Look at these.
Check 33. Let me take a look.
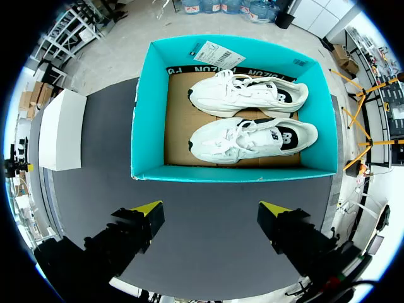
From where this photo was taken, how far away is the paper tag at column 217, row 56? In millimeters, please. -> 256 mm
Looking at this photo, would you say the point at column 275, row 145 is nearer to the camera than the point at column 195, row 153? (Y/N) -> Y
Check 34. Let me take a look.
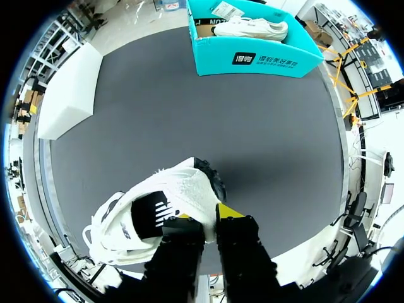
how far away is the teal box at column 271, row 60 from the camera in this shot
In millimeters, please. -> 277 mm
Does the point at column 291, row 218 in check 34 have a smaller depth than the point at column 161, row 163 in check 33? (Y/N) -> N
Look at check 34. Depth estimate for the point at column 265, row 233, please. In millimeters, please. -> 367 mm
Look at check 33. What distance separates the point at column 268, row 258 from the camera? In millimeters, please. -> 347 mm
